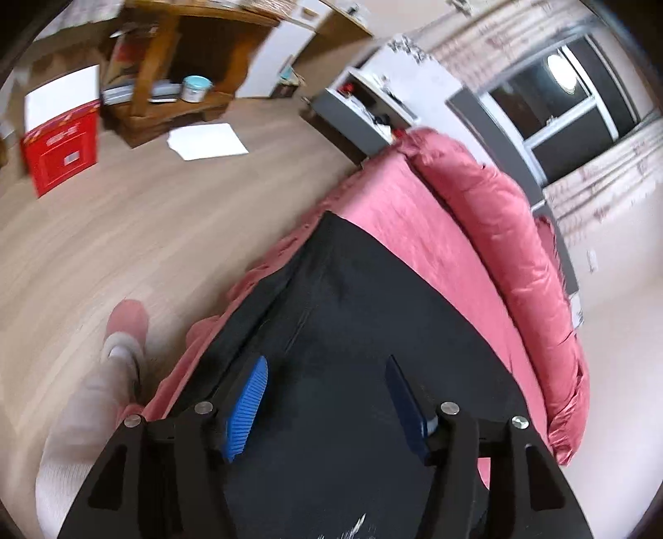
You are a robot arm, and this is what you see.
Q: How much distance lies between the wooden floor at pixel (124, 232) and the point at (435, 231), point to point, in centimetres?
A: approx. 78.2 centimeters
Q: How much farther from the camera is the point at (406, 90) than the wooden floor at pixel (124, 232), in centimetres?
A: approx. 67.2 centimeters
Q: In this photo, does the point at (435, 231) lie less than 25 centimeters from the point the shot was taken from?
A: no
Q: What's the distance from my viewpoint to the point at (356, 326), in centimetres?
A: approx. 23.5 centimeters
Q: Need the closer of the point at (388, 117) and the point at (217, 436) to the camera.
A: the point at (217, 436)
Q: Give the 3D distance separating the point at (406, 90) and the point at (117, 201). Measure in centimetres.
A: approx. 165.7 centimeters
